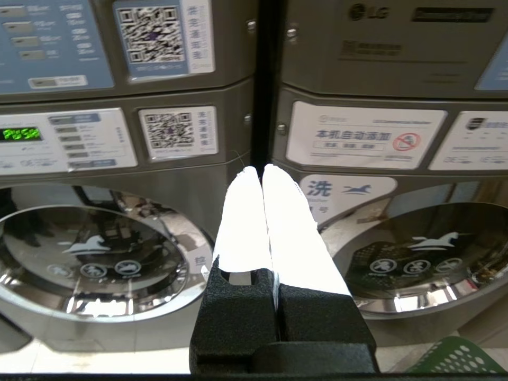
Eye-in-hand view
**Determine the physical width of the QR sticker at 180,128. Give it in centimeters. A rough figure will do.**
10 cm

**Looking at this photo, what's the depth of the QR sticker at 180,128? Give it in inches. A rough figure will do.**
19 in

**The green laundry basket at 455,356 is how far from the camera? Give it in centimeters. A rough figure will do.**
90 cm

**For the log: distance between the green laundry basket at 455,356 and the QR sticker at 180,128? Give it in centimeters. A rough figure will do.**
94 cm

